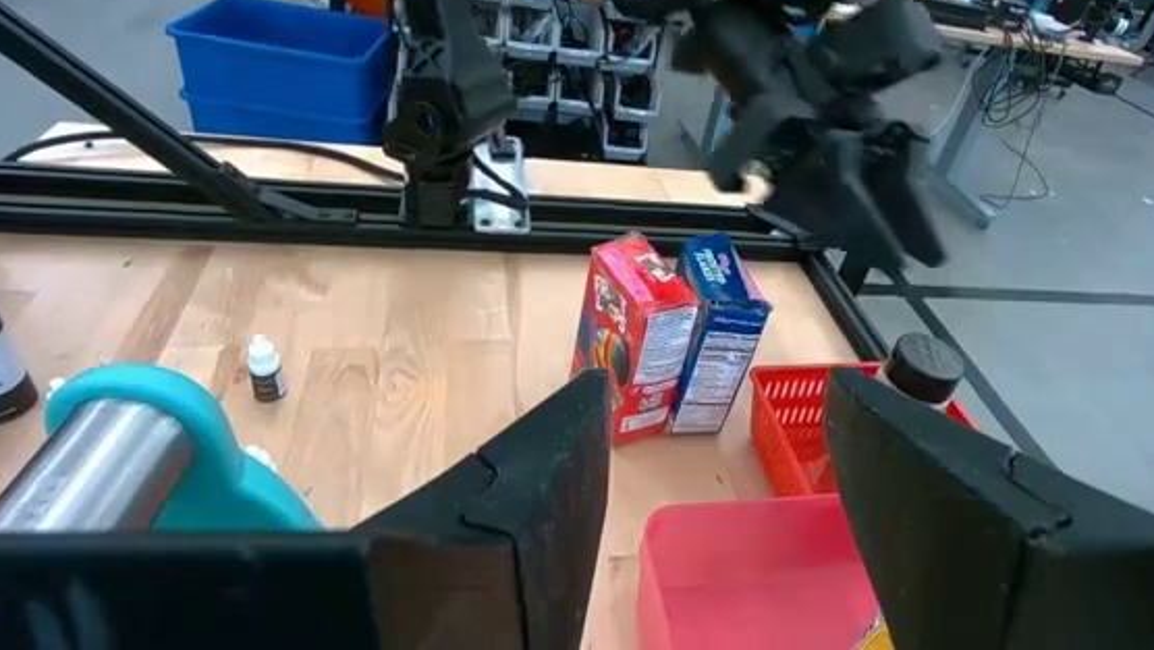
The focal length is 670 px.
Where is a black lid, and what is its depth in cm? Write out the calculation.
Location: (926, 368)
Opposite edges: (892, 349), (955, 385)
Apparent size = sqrt((955 - 892)^2 + (385 - 349)^2) = 73 px
Real size ≈ 4.3 cm
Depth = focal length * real size / apparent size = 670 * 4.3 / 73 = 39.5 cm
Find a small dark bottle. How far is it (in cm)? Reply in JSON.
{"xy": [9, 387], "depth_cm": 38.4}
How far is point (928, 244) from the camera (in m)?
0.389
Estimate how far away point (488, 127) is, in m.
0.552
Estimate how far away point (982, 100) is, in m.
2.711
